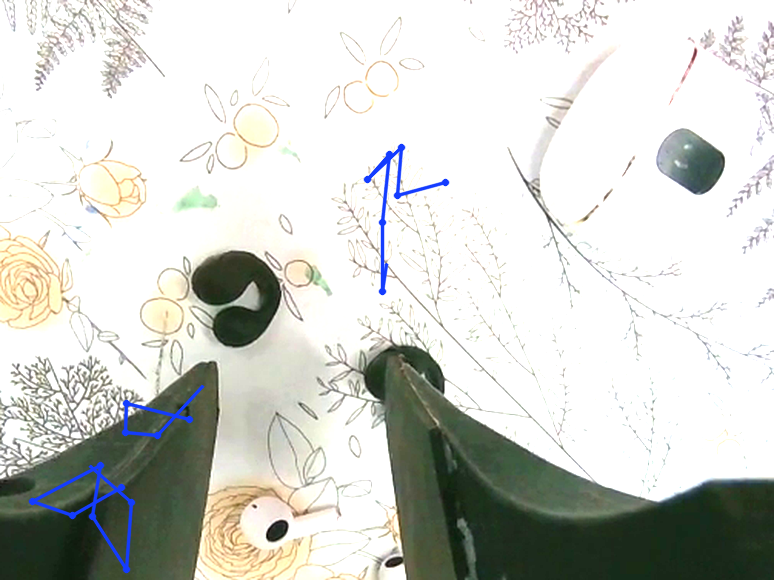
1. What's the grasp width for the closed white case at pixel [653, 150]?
Approx. 4.4cm.
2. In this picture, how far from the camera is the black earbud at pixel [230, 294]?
Approx. 17.4cm.
